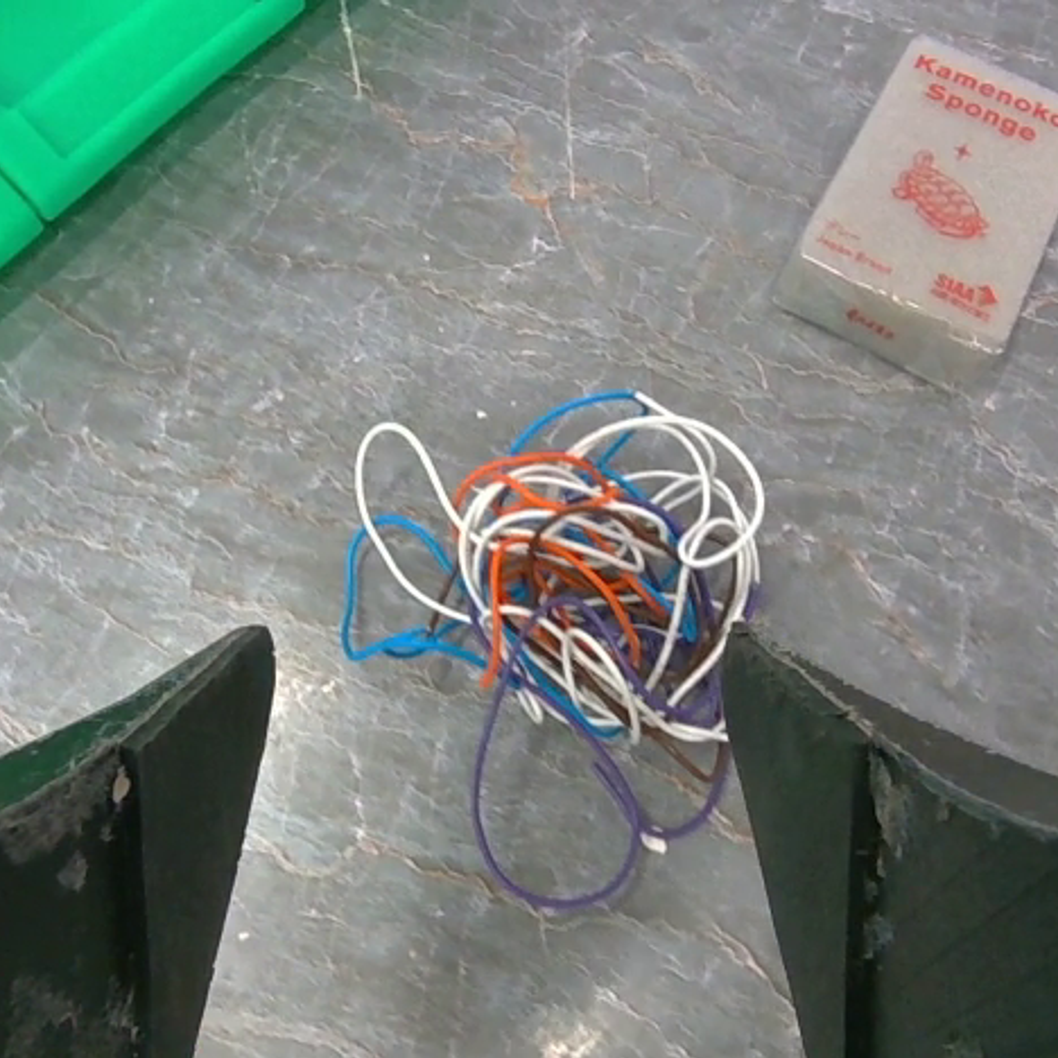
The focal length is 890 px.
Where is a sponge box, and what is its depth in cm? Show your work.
Position in the image: (941, 204)
Edges: (844, 162), (1040, 260)
Size in pixels = √((1040 − 844)² + (260 − 162)²) = 219 px
Physical size ≈ 6.8 cm
Depth = focal length × physical size ÷ size in pixels = 890 × 6.8 ÷ 219 = 27.6 cm
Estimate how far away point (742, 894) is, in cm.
23.1
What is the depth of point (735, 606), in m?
0.242
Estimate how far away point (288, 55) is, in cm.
32.7
